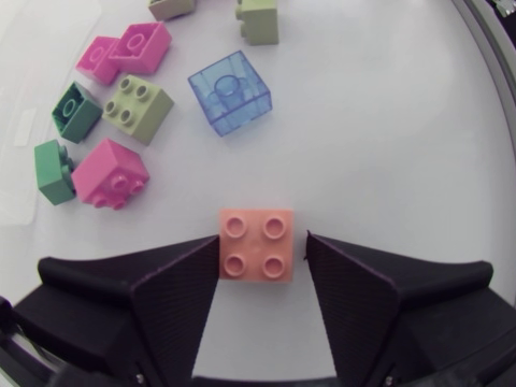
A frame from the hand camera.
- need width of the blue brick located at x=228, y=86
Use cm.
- Roughly 3.0 centimeters.
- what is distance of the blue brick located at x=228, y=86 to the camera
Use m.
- The blue brick located at x=228, y=86 sits about 0.111 meters away.
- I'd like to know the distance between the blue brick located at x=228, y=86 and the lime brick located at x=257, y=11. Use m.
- 0.048 meters
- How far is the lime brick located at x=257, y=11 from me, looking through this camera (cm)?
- The depth is 11.0 centimeters.
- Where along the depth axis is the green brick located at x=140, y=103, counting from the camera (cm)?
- Roughly 11.8 centimeters.
